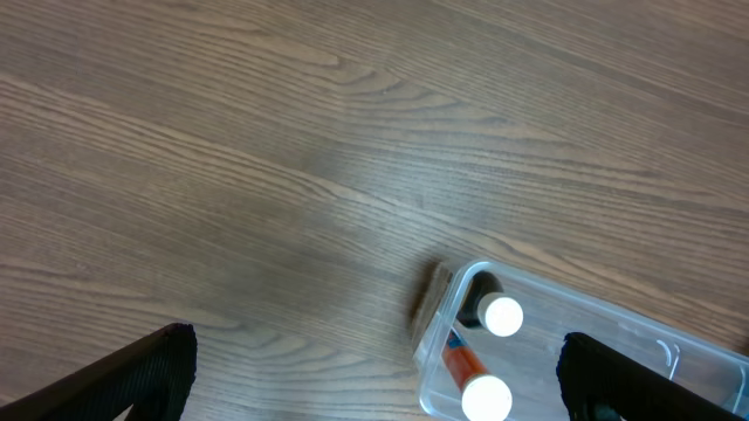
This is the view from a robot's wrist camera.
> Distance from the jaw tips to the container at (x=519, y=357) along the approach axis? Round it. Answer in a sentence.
Measured along the approach axis, the fingertips are short of the container at (x=519, y=357) by 9 inches.
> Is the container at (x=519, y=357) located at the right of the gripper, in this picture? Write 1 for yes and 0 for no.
1
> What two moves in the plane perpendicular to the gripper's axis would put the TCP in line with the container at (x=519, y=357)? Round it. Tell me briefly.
Move the gripper 6 inches right and 10 inches down.
